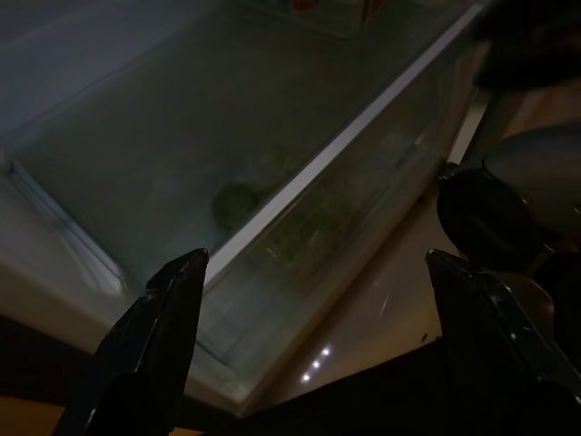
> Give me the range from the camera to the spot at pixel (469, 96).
0.549 meters
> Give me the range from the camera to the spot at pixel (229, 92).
0.424 meters
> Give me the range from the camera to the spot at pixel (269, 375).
0.507 meters
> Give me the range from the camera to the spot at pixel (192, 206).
0.357 meters
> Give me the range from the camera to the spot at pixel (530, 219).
0.268 meters
